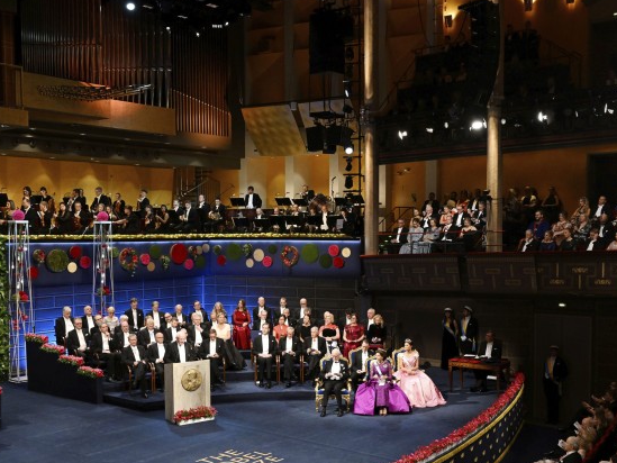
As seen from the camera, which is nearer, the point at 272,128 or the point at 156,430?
the point at 156,430

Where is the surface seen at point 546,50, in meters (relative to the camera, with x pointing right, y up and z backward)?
(6.08, 4.62, -19.75)

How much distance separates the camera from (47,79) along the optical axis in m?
18.2

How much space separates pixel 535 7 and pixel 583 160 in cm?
434

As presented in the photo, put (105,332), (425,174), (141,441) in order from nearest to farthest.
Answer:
(141,441)
(105,332)
(425,174)

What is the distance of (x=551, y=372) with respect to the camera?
1423 centimetres

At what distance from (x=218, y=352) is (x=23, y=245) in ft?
15.1

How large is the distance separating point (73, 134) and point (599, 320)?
42.9ft

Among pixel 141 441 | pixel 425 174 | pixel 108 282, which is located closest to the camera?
pixel 141 441

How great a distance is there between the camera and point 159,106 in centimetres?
2047

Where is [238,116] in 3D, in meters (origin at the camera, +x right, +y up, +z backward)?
(-2.08, 3.45, -23.58)

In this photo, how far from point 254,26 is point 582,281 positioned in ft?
46.5

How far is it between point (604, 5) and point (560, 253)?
314 inches

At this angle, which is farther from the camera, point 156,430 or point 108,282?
point 108,282

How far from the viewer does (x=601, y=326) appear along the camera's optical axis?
47.7 ft

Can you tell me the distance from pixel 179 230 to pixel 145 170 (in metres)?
4.19

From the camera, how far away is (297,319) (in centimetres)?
1646

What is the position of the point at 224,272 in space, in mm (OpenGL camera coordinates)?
(-2204, -1089, -20347)

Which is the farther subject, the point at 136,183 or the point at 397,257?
the point at 136,183

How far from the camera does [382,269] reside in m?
16.9

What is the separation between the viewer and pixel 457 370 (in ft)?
52.2

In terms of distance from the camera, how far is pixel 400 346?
17.3 m

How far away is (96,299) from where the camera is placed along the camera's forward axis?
18.3 meters
